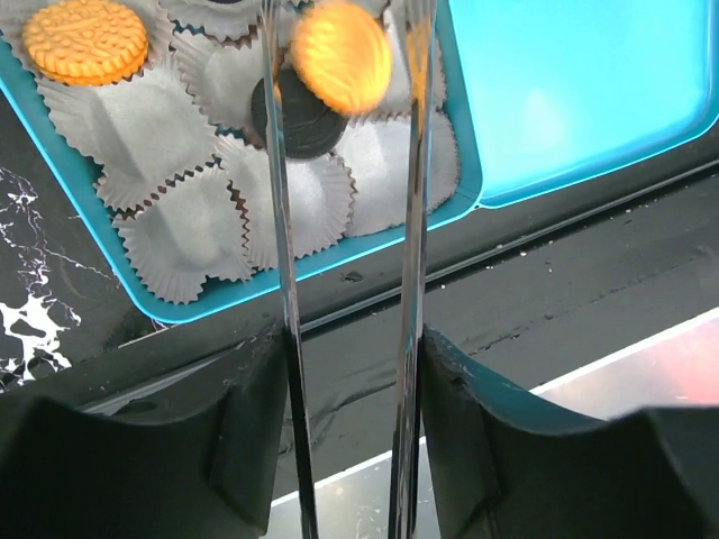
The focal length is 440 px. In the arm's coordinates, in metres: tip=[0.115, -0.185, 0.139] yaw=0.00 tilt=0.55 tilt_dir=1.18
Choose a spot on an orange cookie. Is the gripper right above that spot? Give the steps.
Orange cookie: pixel (81, 42)
Where the gripper would land: (315, 245)
Offset right in the image ≈ -0.098 m
Offset up in the image ≈ 0.096 m
Image right, in the arm's axes = (cos(yaw), sin(yaw)) = (cos(0.00), sin(0.00)) = (1.000, 0.000)
Image up, in the arm's axes = (-sin(yaw), cos(yaw)) = (0.000, 1.000)
Move = offset right * image right + offset up * image up = -0.098 * (1.000, 0.000) + 0.096 * (0.000, 1.000) = (-0.098, 0.096) m
Goal = tip + move = (0.115, -0.185) + (-0.098, 0.096) = (0.017, -0.089) m
Distance to move = sqrt((-0.098)^2 + 0.096^2) = 0.137 m
Lined up (within 0.02 m)? 0.137 >= 0.02, so no
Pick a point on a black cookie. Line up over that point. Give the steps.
Black cookie: pixel (312, 126)
Where the gripper would land: (315, 245)
Offset right in the image ≈ -0.001 m
Offset up in the image ≈ 0.063 m
Image right, in the arm's axes = (cos(yaw), sin(yaw)) = (cos(0.00), sin(0.00)) = (1.000, 0.000)
Image up, in the arm's axes = (-sin(yaw), cos(yaw)) = (0.000, 1.000)
Move = offset right * image right + offset up * image up = -0.001 * (1.000, 0.000) + 0.063 * (0.000, 1.000) = (-0.001, 0.063) m
Goal = tip + move = (0.115, -0.185) + (-0.001, 0.063) = (0.114, -0.122) m
Distance to move = sqrt((-0.001)^2 + 0.063^2) = 0.063 m
Lined up already (within 0.02 m)? 0.063 >= 0.02, so no
